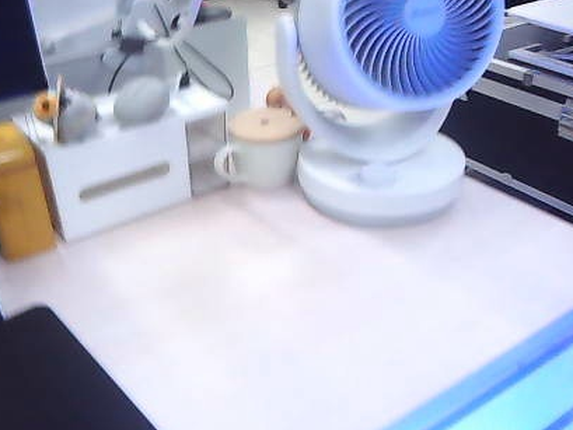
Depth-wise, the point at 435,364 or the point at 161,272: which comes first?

the point at 435,364

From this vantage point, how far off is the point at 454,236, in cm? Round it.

75 centimetres

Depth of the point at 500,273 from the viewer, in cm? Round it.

69 centimetres

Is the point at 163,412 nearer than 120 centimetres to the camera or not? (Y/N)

Y

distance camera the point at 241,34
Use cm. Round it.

97 centimetres

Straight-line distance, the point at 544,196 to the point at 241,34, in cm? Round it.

140 centimetres

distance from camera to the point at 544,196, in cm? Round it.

205 centimetres

